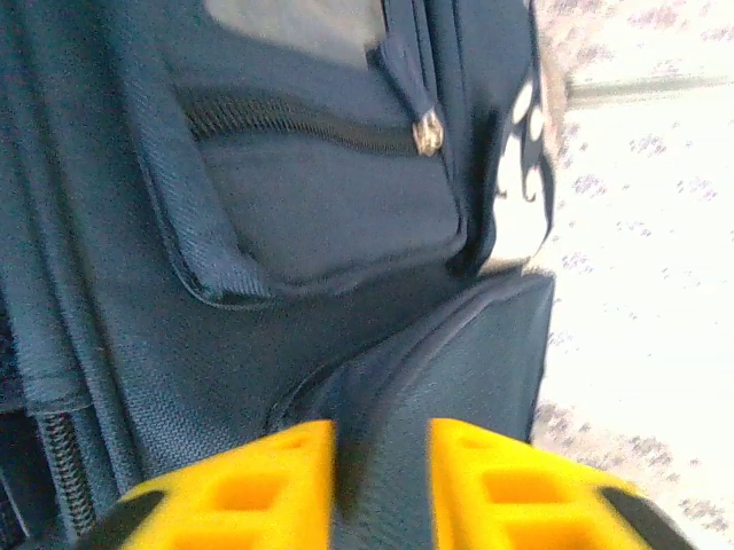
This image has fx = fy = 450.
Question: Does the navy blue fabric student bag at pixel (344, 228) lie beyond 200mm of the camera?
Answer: no

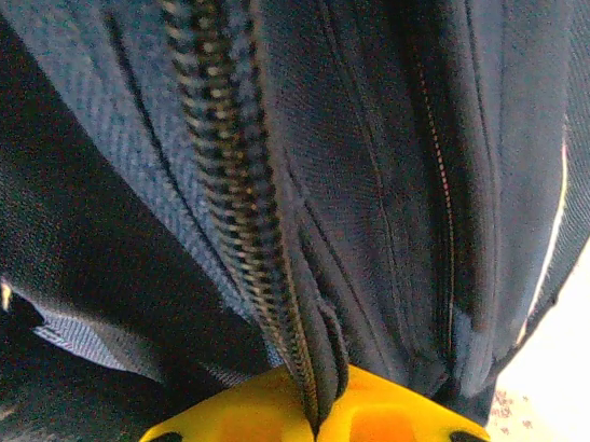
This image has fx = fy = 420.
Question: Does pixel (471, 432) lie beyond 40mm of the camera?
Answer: yes

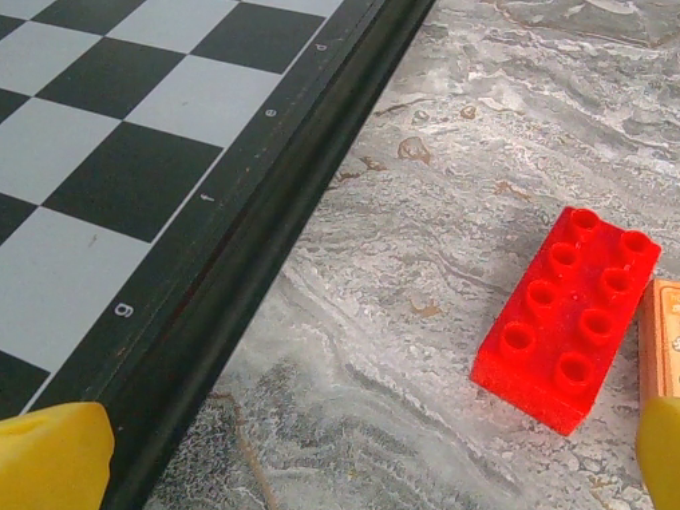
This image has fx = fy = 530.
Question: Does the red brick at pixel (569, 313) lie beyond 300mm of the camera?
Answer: no

